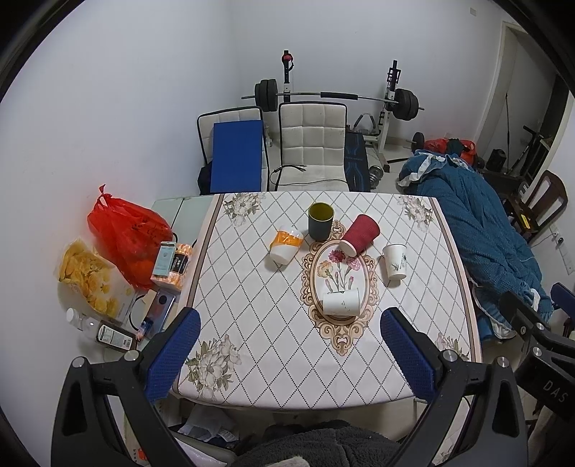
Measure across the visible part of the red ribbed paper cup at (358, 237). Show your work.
Physical span ≈ 8.1 cm
Opposite edges: (348, 228), (369, 246)
Apparent span = √((369 − 348)² + (246 − 228)²) = 28 px
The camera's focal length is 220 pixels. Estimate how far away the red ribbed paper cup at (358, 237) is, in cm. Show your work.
Depth = focal length × physical span ÷ apparent span = 220 × 8.1 ÷ 28 = 63.6 cm
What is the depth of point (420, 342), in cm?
7.9
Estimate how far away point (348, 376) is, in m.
0.451
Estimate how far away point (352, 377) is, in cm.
44.8
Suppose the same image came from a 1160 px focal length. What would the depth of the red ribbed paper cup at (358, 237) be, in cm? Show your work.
Depth = focal length × physical span ÷ apparent span = 1160 × 8.1 ÷ 28 = 335.6 cm
